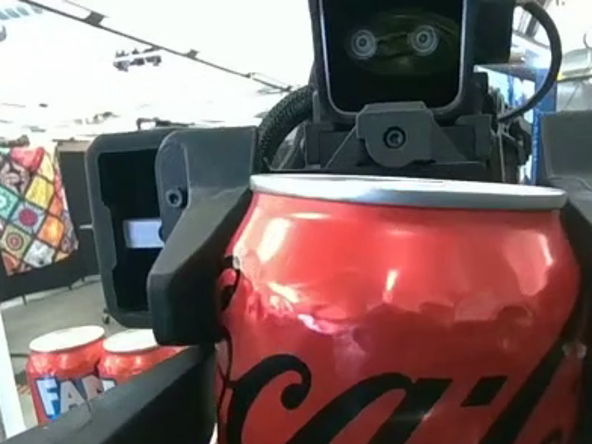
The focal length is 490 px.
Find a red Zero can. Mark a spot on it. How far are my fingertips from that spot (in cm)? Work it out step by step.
Where the fingertips would meet: pixel (383, 361), depth ≈ 11.0 cm
Red Zero can: pixel (399, 354), depth ≈ 6.2 cm
Forward = object depth - fingertip depth = 6.2 - 11.0 = -4.8 cm
Right of the fingertips ≈ -0.2 cm
Down from the fingertips ≈ -0.9 cm
Total distance = √(forward² + right² + down²) = √((-4.8)² + (-0.2)² + (-0.9)²) = 4.9 cm
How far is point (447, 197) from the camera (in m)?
0.066
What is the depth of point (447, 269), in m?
0.063
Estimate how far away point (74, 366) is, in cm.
36.8
